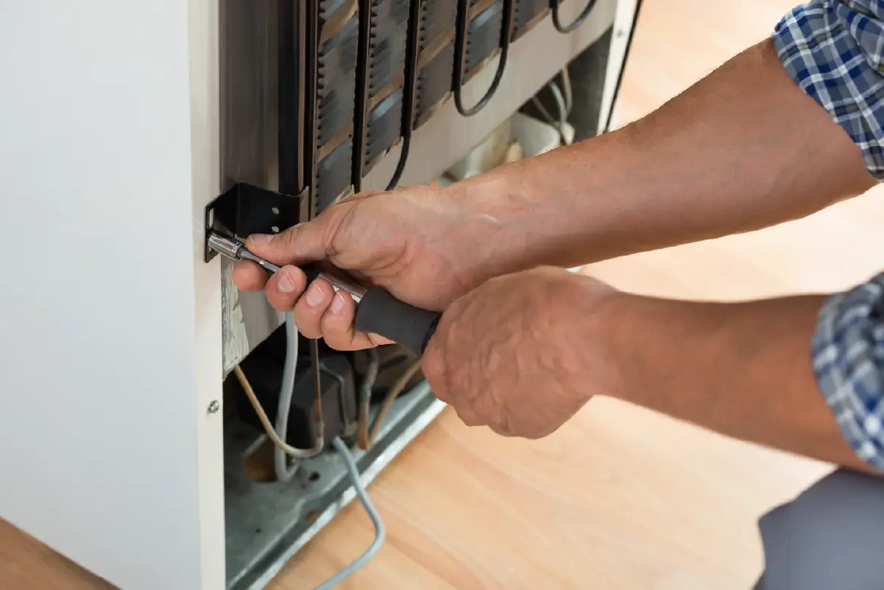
Question: What is the distance between the camera and the metal bracket?
Answer: 815 mm.

Question: I need to know which is nearer the camera, the gray electrical cable at column 285, row 401 or the screwdriver.
Answer: The screwdriver.

Question: Given 2000 mm, is the point at column 130, row 314 nearer the camera than that? Reply YES or NO.
Answer: YES.

Question: Guess how far the point at column 15, row 264 is from the lens.
Answer: 872 mm.

Question: The point at column 71, row 9 is how far from the camera?
Answer: 718 mm.

Question: What's the depth to the point at column 54, row 283?
Answer: 863 mm.

